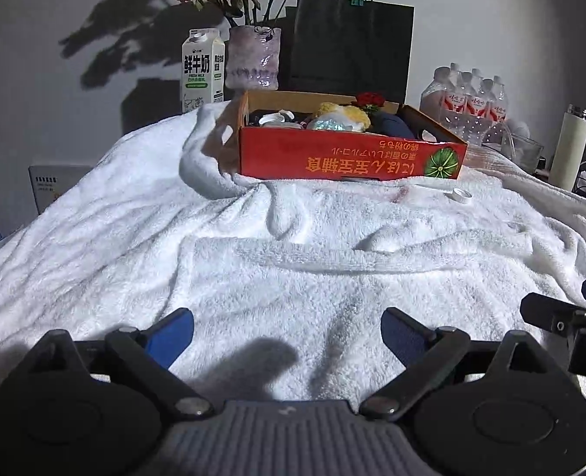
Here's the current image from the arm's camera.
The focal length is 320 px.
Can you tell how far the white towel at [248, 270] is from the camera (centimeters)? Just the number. 24.9
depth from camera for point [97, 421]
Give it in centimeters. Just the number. 4.7
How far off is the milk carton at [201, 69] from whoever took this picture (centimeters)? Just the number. 57.6
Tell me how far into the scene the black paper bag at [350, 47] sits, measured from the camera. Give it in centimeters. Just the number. 58.6
